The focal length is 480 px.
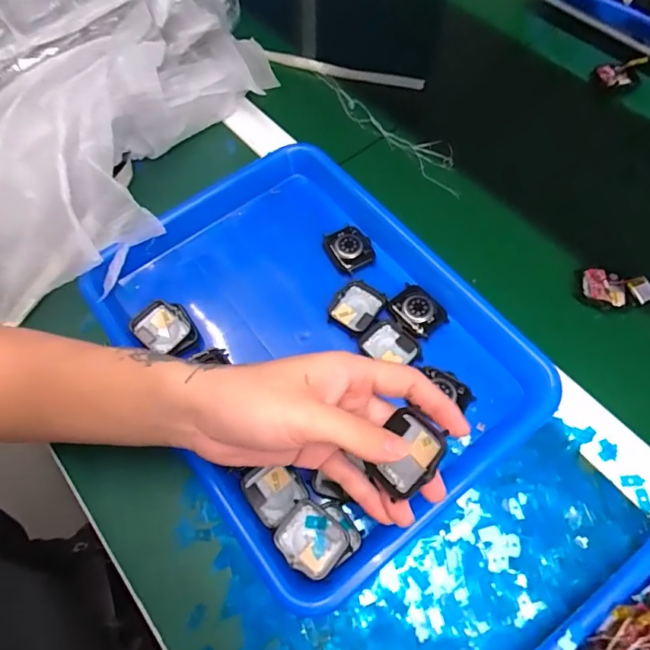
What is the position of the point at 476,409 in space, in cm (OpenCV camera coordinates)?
(11.4, 6.4, 36.6)

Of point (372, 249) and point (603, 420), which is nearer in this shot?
point (603, 420)

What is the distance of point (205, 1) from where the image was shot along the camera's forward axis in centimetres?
49.4

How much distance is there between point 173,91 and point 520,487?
458 mm

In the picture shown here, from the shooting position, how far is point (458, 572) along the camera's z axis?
0.319 m

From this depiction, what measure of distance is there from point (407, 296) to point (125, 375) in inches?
8.91

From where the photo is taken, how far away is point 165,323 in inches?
15.82

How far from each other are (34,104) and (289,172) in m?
0.221

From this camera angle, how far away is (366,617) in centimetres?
31.2

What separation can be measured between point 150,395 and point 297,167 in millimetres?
287

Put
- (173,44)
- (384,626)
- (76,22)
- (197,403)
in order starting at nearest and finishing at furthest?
(197,403) < (384,626) < (76,22) < (173,44)

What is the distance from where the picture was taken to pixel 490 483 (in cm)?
34.0

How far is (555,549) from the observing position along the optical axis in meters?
0.326

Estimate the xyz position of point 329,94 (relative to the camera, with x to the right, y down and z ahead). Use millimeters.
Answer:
(6, -263, 553)

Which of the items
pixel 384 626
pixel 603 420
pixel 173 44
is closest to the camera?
pixel 384 626

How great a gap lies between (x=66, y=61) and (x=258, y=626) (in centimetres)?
45.6

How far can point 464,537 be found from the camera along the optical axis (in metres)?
0.328

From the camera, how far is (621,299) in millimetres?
404

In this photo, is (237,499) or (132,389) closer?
(132,389)

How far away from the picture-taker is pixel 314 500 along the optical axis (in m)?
0.334

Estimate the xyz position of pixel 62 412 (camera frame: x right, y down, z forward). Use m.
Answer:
(-0.162, 0.054, 0.300)

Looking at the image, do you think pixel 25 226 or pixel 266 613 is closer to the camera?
pixel 266 613

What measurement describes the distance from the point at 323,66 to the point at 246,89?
99mm
